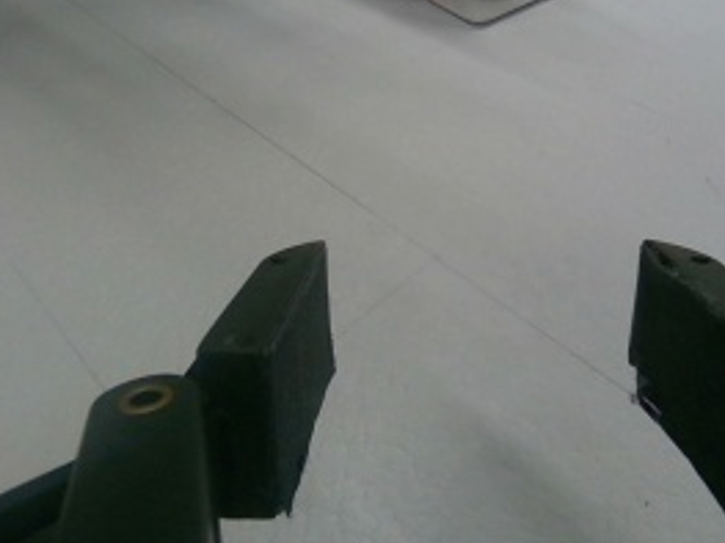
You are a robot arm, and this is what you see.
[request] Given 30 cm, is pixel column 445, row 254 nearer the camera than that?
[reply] Yes
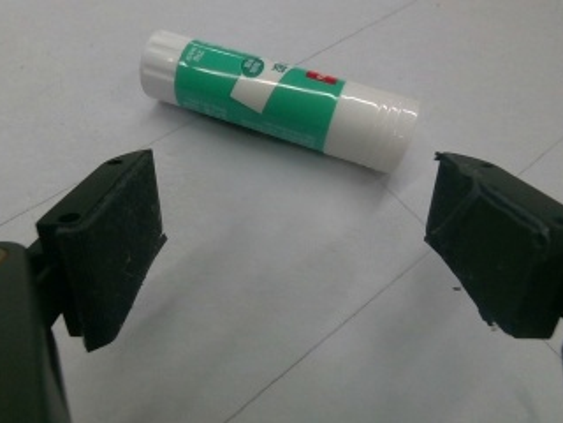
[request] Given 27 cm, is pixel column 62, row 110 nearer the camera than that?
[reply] Yes
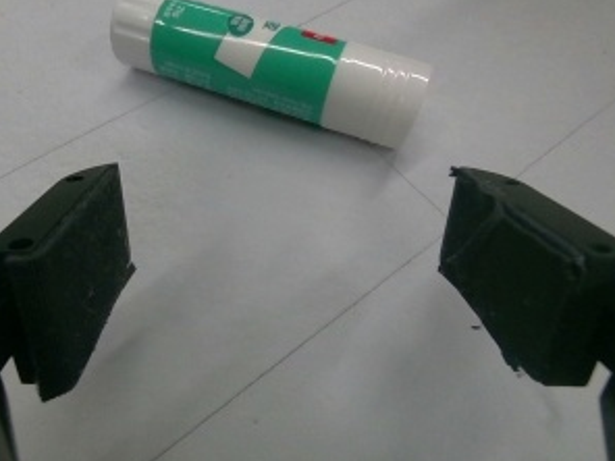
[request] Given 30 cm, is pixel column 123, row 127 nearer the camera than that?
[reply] Yes
